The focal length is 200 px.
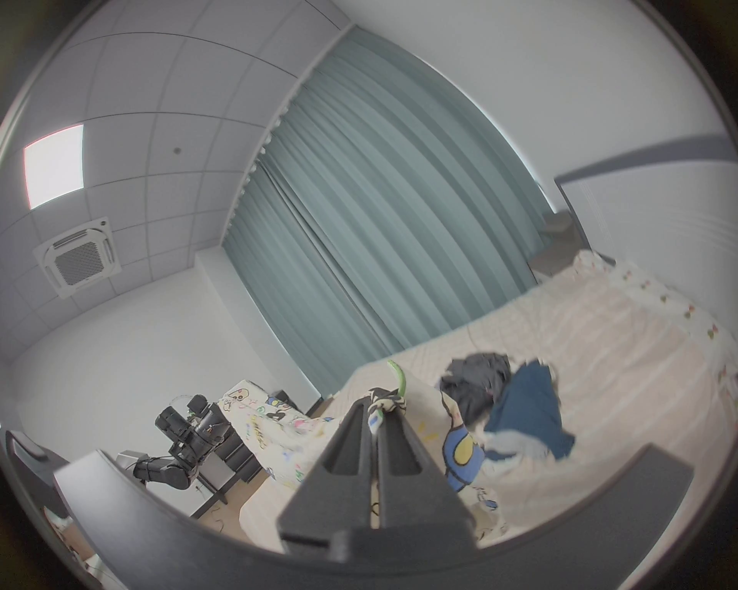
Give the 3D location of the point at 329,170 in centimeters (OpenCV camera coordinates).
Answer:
(-33.6, -107.2, 152.6)

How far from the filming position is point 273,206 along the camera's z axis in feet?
6.36

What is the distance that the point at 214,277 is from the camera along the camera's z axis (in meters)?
2.45

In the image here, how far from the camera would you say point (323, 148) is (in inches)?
57.90

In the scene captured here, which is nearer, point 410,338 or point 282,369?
point 410,338

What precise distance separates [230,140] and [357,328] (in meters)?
2.33

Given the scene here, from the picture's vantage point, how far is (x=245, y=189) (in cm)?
207.0

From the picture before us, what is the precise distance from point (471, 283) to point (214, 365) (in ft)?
10.35

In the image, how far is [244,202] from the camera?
215.5cm

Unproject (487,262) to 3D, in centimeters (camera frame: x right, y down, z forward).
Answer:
(84.8, -22.6, 126.7)

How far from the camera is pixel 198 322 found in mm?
2274

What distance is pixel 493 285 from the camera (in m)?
1.30

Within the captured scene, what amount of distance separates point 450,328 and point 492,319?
54.9cm

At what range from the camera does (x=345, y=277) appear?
1.84 meters

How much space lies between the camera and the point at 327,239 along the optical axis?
178.5cm

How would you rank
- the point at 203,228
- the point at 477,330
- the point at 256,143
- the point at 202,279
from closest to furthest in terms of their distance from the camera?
the point at 477,330, the point at 256,143, the point at 203,228, the point at 202,279

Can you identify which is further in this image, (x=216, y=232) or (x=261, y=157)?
(x=216, y=232)

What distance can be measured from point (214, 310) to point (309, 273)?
180.2 cm

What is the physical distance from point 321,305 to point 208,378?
1.90 metres

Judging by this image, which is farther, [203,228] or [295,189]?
[203,228]

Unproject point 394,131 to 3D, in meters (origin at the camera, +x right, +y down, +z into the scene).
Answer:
(0.195, -1.200, 1.196)

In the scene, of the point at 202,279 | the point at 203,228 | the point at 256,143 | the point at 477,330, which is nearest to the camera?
the point at 477,330

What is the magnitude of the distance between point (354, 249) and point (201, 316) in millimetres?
2490
